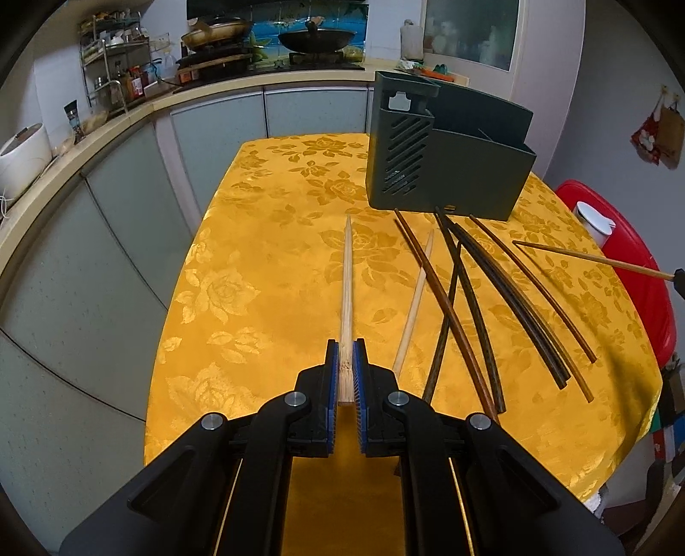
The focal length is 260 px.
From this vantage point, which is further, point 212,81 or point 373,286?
point 212,81

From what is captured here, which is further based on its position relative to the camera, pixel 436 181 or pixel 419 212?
pixel 419 212

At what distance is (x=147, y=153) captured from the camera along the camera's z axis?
67.2 centimetres

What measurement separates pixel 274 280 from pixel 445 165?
22.5 cm

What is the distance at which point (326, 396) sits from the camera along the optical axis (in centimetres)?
7.8

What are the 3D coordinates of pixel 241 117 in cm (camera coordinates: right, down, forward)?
(-35.7, -59.1, 75.4)

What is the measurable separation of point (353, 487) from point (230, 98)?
1.03 meters

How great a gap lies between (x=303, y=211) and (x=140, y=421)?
801 mm

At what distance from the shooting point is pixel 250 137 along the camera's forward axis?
2.709 feet

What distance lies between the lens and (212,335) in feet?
0.66

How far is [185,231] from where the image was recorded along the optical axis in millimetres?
1057

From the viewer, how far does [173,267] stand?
3.073 ft

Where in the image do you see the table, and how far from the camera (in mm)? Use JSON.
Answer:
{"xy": [256, 256], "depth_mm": 260}

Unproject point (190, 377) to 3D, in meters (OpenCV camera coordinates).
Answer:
(-0.120, 0.075, 0.176)

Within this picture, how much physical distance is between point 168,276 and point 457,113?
41.60 inches

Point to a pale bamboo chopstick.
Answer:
(346, 291)

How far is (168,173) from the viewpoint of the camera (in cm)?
84.8

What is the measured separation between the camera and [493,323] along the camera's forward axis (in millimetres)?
217

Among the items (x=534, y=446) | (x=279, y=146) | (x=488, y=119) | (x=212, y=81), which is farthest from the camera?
(x=212, y=81)
